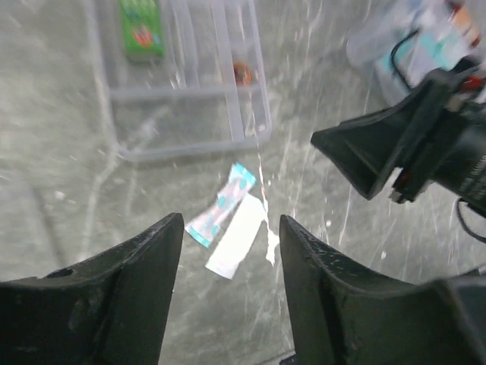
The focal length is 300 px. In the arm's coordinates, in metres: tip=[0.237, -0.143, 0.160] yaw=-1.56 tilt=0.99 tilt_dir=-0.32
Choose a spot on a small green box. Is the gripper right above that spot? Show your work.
Small green box: pixel (139, 14)
Where the gripper would land: (175, 209)
Error right in the image: about -0.040 m
Error up in the image: about 0.166 m
Image right, in the arm's axes = (cos(yaw), sin(yaw)) = (cos(-1.56), sin(-1.56)) = (0.011, -1.000)
Image up, in the arm's axes = (-sin(yaw), cos(yaw)) = (1.000, 0.011)
Move = error right * image right + error up * image up = -0.040 * (0.011, -1.000) + 0.166 * (1.000, 0.011) = (0.166, 0.042) m
Goal = tip + move = (0.237, -0.143) + (0.166, 0.042) = (0.403, -0.101) m
Distance to move = sqrt(0.166^2 + 0.042^2) = 0.171 m
Lined up (within 0.02 m)? 0.171 >= 0.02, so no
